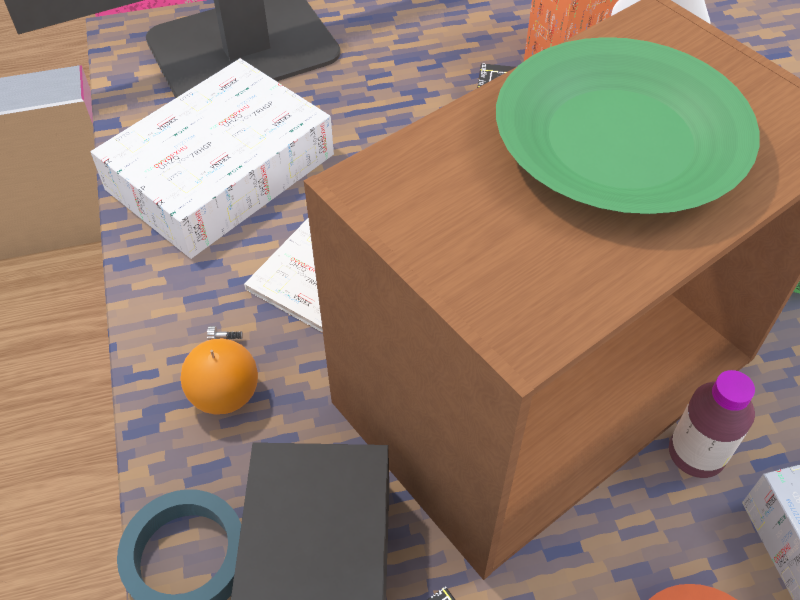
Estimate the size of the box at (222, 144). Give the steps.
Actual size ~ 22.3 cm
Edge pixels: (132, 211), (293, 93)
Size in pixels = sqrt((293 - 132)**2 + (211 - 93)**2) = 200 px
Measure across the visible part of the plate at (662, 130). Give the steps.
Actual size ~ 17.5 cm
Edge pixels: (496, 103), (758, 147)
Size in pixels = sqrt((758 - 496)**2 + (147 - 103)**2) = 266 px
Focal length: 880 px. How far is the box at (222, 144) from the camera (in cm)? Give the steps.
Depth = focal length * actual size / size in pixels = 880 * 22.3 / 200 = 98.1 cm
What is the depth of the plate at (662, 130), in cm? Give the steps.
Depth = focal length * actual size / size in pixels = 880 * 17.5 / 266 = 57.9 cm
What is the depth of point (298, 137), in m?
0.953
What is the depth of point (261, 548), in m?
0.655
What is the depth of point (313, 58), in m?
1.113
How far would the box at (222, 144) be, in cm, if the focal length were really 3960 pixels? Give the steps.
Depth = focal length * actual size / size in pixels = 3960 * 22.3 / 200 = 441.5 cm
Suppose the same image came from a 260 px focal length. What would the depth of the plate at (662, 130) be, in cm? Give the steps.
Depth = focal length * actual size / size in pixels = 260 * 17.5 / 266 = 17.1 cm
